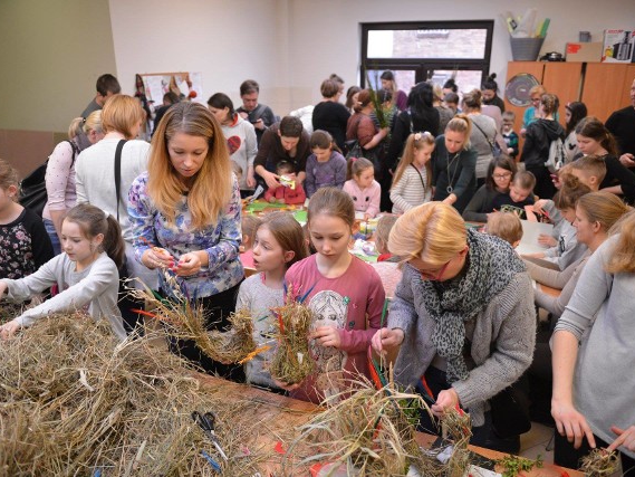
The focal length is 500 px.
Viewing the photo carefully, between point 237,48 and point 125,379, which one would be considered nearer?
point 125,379

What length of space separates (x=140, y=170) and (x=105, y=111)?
387mm

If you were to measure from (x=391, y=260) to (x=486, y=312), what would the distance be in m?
1.41

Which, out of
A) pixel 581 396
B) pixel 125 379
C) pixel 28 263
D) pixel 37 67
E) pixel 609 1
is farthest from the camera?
pixel 609 1

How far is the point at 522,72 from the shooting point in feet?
26.6

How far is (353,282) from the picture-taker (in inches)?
74.4

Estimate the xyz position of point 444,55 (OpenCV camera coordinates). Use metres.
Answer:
(2.26, -3.25, 8.87)

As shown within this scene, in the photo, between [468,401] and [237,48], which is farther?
[237,48]

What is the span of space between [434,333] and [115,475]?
3.25ft

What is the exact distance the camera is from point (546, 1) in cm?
802

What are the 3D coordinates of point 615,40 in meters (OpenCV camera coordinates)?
(4.59, -3.04, 7.71)

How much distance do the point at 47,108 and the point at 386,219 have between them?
4.52 meters

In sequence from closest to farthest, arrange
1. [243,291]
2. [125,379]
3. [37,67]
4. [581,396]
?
[125,379] < [581,396] < [243,291] < [37,67]

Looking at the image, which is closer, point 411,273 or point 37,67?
point 411,273

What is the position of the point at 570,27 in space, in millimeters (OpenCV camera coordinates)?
(4047, -3371, 8001)

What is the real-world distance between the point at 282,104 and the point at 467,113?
16.9 feet

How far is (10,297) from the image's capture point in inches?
78.0

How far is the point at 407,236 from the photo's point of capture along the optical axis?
141cm

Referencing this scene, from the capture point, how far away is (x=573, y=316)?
1.58 metres

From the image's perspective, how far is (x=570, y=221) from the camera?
289 centimetres

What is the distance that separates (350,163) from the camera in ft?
14.8

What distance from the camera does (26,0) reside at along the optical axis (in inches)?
213

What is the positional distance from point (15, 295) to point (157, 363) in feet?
3.21
